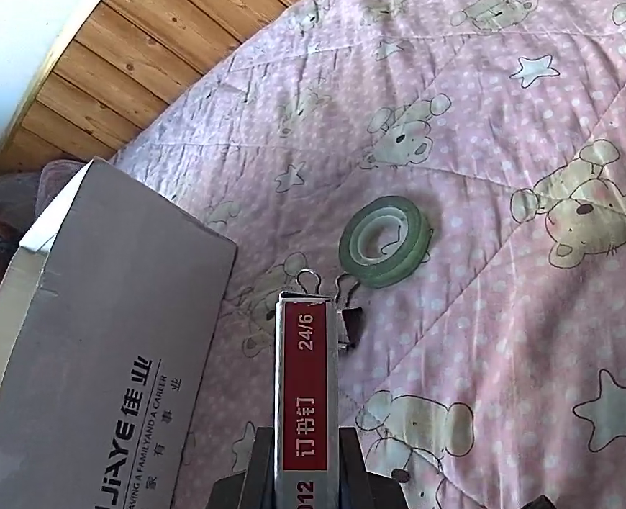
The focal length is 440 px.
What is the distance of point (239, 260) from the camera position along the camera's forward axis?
0.31 m

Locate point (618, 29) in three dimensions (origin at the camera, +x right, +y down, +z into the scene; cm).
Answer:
(16.9, -13.5, 18.2)

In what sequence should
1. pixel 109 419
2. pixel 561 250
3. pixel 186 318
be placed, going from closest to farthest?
pixel 561 250, pixel 109 419, pixel 186 318

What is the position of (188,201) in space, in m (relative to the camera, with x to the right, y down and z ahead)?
(-0.120, -0.053, 0.419)

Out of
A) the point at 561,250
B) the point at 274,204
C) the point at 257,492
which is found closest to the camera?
the point at 257,492

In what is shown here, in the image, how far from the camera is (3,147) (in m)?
0.78

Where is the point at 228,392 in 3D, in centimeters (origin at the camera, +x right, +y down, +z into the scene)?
(-4.9, 7.9, 24.6)

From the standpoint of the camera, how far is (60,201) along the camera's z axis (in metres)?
0.29

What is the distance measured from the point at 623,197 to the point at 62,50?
75.6 centimetres

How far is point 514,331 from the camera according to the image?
0.15 m

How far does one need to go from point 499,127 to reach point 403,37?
152 millimetres

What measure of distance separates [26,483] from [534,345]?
0.24 metres

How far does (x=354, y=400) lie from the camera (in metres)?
0.19

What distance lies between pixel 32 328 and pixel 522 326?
8.88 inches

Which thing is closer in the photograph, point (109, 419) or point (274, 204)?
point (109, 419)

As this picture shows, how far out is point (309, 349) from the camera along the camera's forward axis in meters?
0.10

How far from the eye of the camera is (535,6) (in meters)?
0.23

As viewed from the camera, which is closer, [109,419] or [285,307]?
[285,307]

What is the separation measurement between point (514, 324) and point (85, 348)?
20.8 centimetres

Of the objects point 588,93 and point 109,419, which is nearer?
point 588,93

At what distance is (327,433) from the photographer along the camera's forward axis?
94mm

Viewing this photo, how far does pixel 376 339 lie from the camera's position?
197 millimetres

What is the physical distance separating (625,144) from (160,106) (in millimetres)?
702
